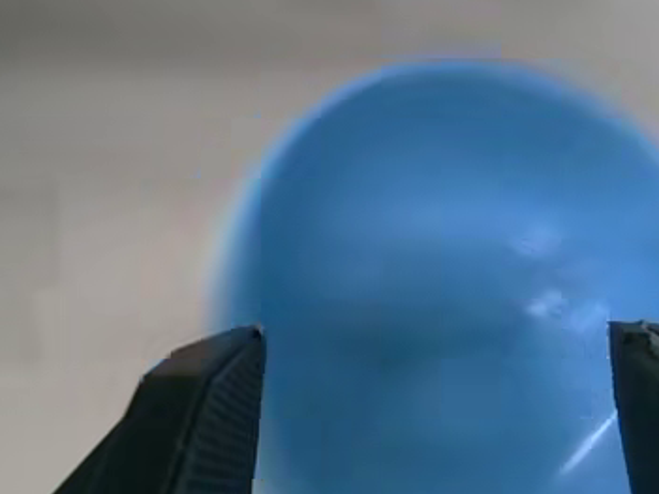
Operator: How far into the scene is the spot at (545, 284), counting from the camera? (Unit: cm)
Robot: 21.5cm
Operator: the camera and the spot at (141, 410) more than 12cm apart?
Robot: No
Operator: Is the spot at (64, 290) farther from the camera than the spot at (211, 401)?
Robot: Yes
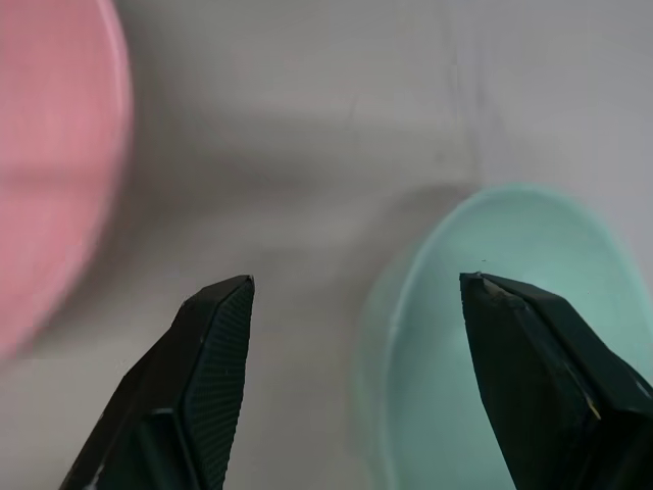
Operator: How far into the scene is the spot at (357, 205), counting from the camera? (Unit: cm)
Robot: 17.2cm
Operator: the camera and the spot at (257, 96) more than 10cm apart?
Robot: Yes
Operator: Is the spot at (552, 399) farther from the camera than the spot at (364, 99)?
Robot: No
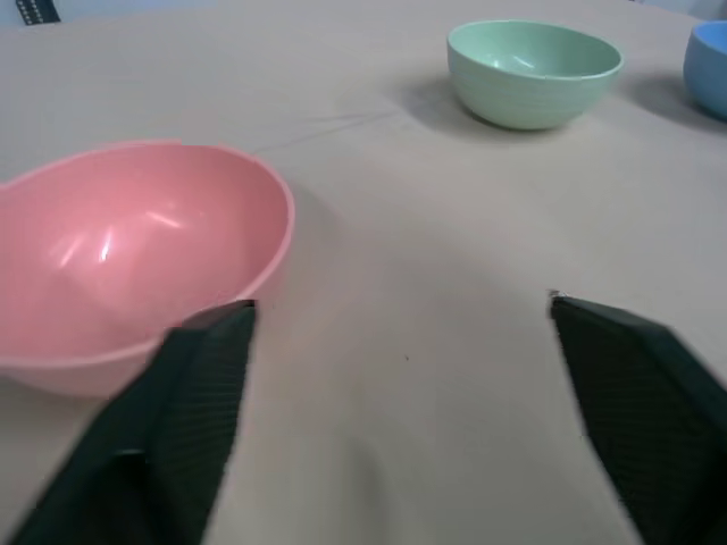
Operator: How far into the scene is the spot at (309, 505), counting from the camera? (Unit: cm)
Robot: 15.5cm
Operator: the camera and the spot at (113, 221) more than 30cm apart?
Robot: No
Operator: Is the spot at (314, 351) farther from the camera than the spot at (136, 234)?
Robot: No
